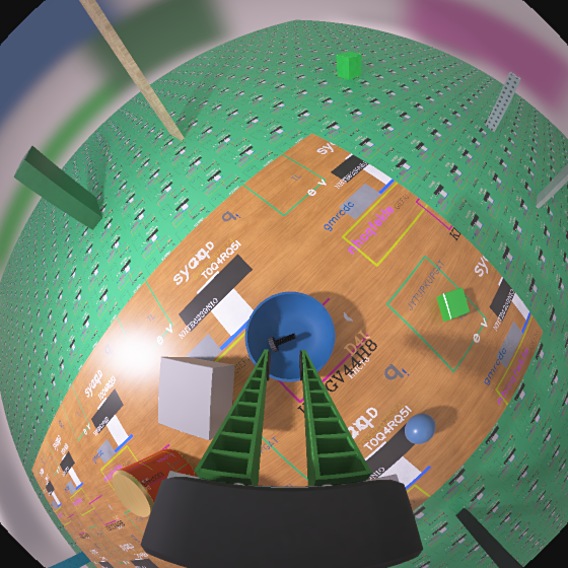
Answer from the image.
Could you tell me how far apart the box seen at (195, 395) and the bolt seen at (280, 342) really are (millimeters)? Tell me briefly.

Best guess: 118 mm.

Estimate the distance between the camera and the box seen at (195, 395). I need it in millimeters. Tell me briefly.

Depth: 220 mm.

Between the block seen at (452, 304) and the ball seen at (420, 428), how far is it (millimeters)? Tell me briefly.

Estimated: 156 mm.

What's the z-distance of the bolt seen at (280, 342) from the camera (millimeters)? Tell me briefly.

It's roughly 270 mm from the lens.

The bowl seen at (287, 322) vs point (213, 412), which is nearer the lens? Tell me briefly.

Point (213, 412) is in front.

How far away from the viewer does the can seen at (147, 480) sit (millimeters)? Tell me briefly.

The depth is 169 mm.

